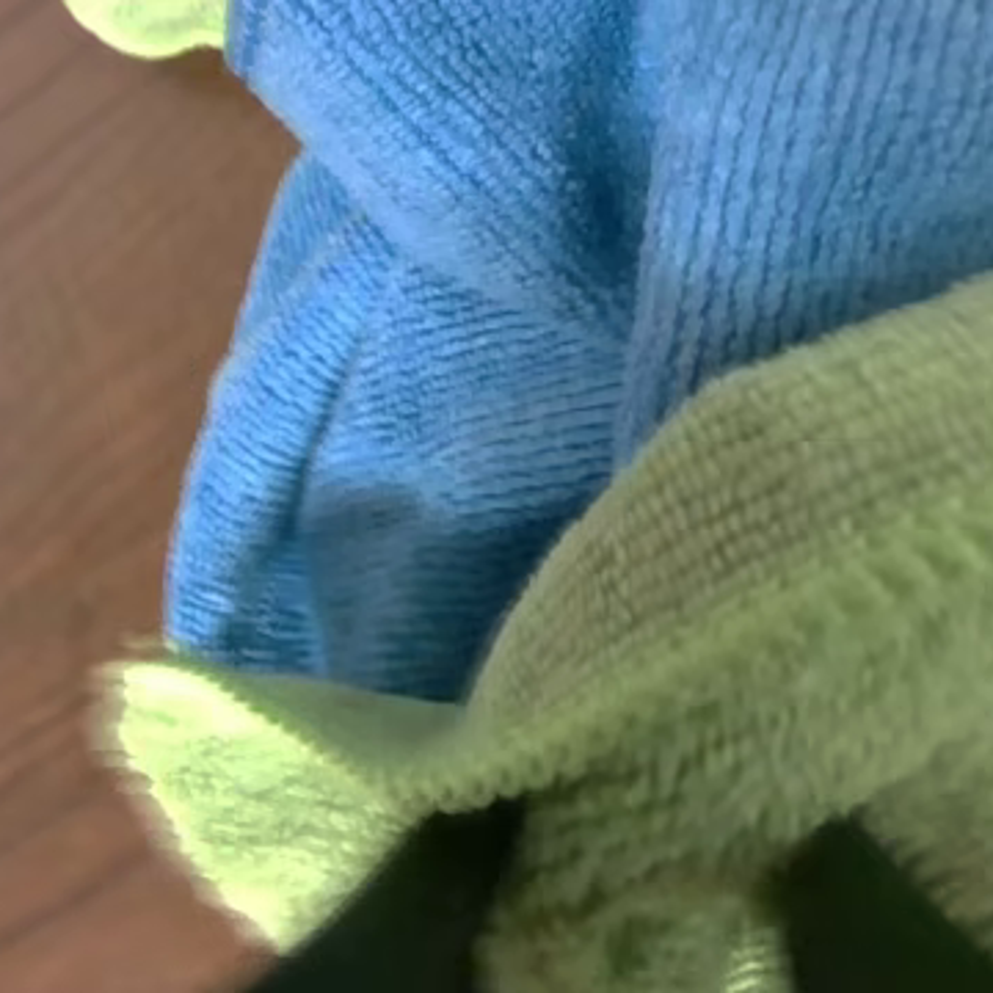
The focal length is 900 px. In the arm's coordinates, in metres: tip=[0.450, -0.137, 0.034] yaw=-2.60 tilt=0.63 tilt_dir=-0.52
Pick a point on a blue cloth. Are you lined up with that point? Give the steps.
Blue cloth: pixel (536, 205)
Going straight down, the gripper lands at: (721, 753)
Error right in the picture ~ -0.012 m
Error up in the picture ~ 0.071 m
Picture right, in the arm's axes = (cos(yaw), sin(yaw)) = (cos(-2.60), sin(-2.60)) = (-0.857, -0.516)
Picture up, in the arm's axes = (-sin(yaw), cos(yaw)) = (0.516, -0.857)
Move = error right * picture right + error up * picture up = -0.012 * (-0.857, -0.516) + 0.071 * (0.516, -0.857) = (0.047, -0.055) m
Target = tip + move = (0.450, -0.137) + (0.047, -0.055) = (0.497, -0.192) m
Distance to move = sqrt(0.047**2 + (-0.055)**2) = 0.072 m
Lined up (within 0.02 m)? 0.072 >= 0.02, so no
